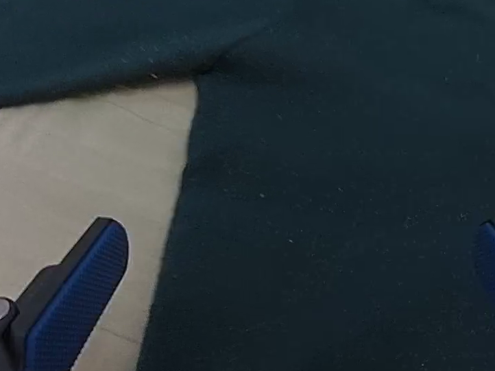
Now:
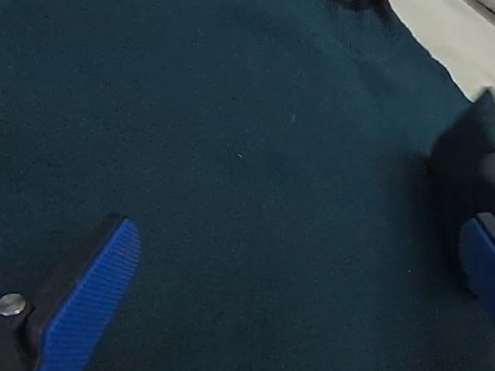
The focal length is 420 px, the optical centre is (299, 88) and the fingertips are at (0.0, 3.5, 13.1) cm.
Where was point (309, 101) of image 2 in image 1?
[487, 46]
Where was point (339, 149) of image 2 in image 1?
out of view
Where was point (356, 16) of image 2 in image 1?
out of view
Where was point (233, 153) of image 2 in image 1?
[441, 78]
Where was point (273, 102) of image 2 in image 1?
[462, 48]
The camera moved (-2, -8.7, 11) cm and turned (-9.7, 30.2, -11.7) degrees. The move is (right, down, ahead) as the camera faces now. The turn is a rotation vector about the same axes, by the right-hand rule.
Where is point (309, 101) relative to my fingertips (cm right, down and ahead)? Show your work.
Match in image 1: (487, 46)
Lens distortion: noticeable, but triangulation still works here
Corrected for the turn = (487, 46) rotated by (9.7, -30.2, 11.7) degrees = (268, -7)
Disparity in y = -7 - 101 = -108 px
Pixels from centre = -7 - 88 = -95 px
Depth = (focal length * move down - pixels from centre * move ahead) / disparity = (420 * (-8.7) - (-95) * 11) / (-108) = (-3654 - (-1045)) / (-108) = -2609 / (-108) = 24.2 cm
Right of the camera = (x - centre x) * depth / focal length = (309 - 299) * 24.2 / 420 = 0.6 cm
Down from the camera = (y - centre y) * depth / focal length = (101 - 88) * 24.2 / 420 = 0.7 cm
From the fingertips = (right, down, depth) - fingertips = (0.6, 0.7, 24.2) - (0.0, 3.5, 13.1) = (0.6, -2.8, 11.1) cm
Would the fingertips close on that exact spot? no
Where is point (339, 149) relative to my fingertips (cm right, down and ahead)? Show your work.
Match in image 1: out of view, so can't triangulate
Depth ~ 24.3 cm
Right of the camera = (x - centre x) * depth / focal length = (339 - 299) * 24.3 / 420 = 2.3 cm
Down from the camera = (y - centre y) * depth / focal length = (149 - 88) * 24.3 / 420 = 3.5 cm
From the fingertips = (right, down, depth) - fingertips = (2.3, 3.5, 24.3) - (0.0, 3.5, 13.1) = (2.3, 0.0, 11.2) cm
Would the fingertips close on that exact spot? no
